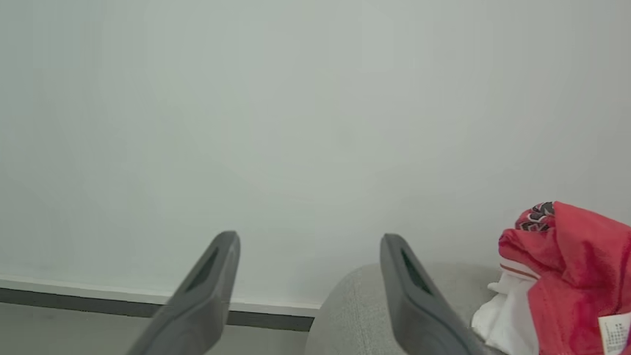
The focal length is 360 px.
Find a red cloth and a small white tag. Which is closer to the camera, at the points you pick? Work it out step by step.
Red cloth: pixel (604, 271), depth: about 24.8 cm
Small white tag: pixel (617, 323), depth: about 22.3 cm
Compare the depths: 22.3 < 24.8
Closer: small white tag
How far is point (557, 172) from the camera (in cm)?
63.9
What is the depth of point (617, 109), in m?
0.591
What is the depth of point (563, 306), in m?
0.268
